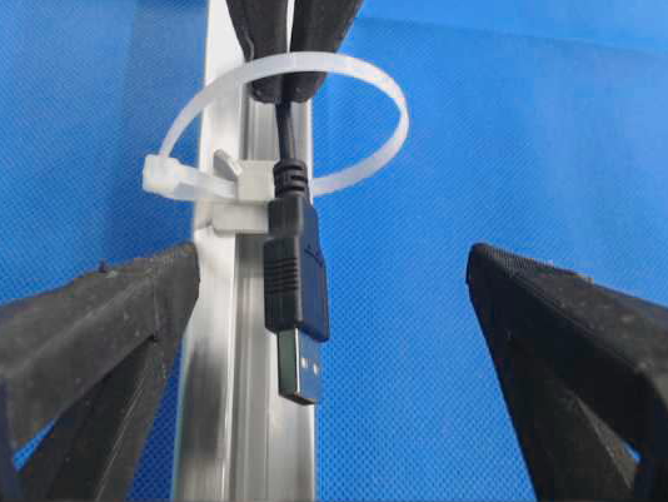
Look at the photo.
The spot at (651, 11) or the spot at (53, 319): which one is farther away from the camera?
The spot at (651, 11)
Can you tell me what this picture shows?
A black USB cable hangs beside a silver metal rail with a looped white zip tie around it, with black gripper fingers in view and a blue textured surface behind.
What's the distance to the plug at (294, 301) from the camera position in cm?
14.5 cm
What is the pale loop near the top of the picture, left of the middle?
A white zip tie
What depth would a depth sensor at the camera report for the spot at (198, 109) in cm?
16.2 cm
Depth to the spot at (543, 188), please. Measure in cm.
25.0 cm
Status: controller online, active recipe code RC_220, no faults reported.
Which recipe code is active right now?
RC_220
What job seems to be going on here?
A cable seems to be getting fastened to a metal rail with a zip tie.
